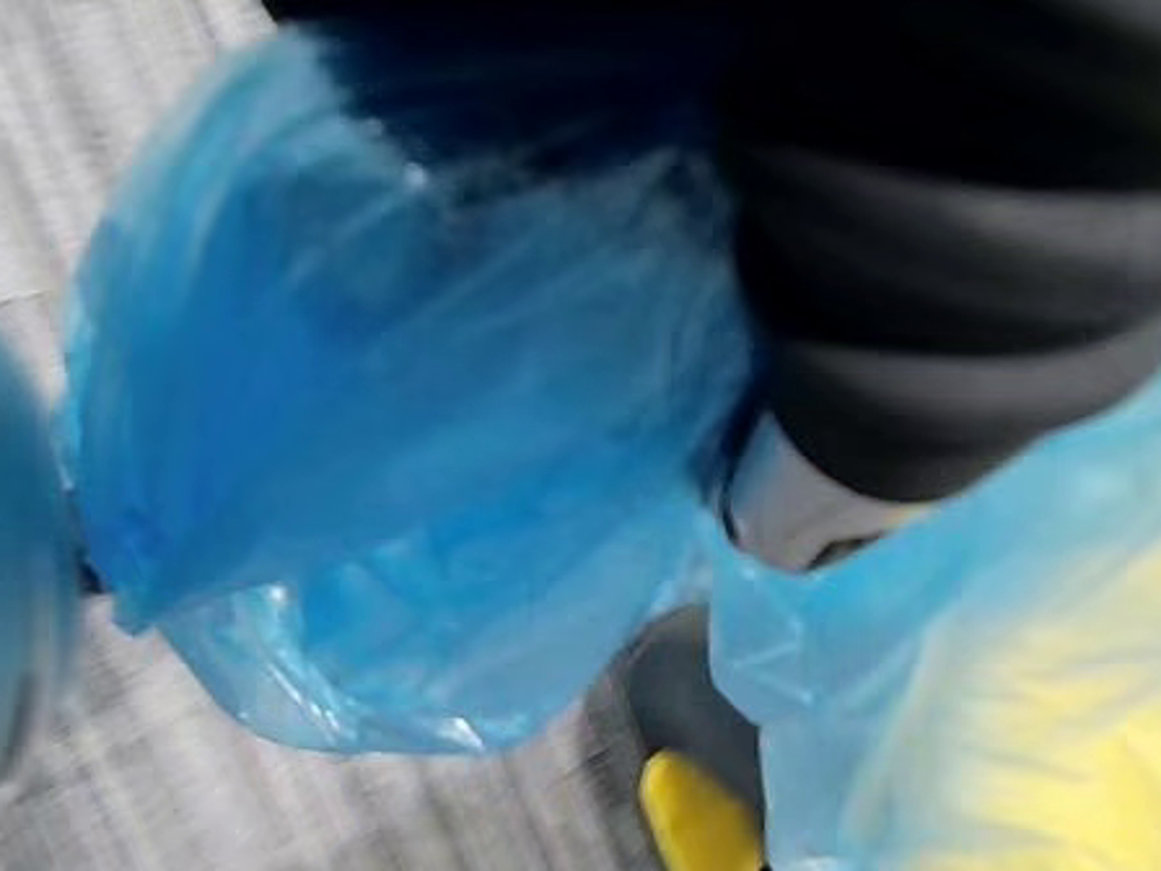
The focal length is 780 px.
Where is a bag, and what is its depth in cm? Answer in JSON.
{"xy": [413, 346], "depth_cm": 7.9}
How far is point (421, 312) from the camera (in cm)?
7.7
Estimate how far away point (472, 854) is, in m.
0.602
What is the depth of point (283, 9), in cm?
6.7
